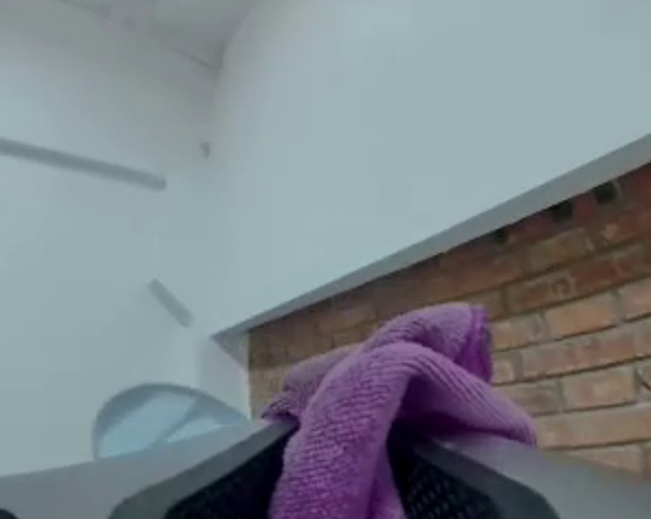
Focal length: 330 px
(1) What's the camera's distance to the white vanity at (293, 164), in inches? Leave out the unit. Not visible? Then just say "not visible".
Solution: not visible
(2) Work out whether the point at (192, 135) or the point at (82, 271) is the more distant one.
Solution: point at (192, 135)
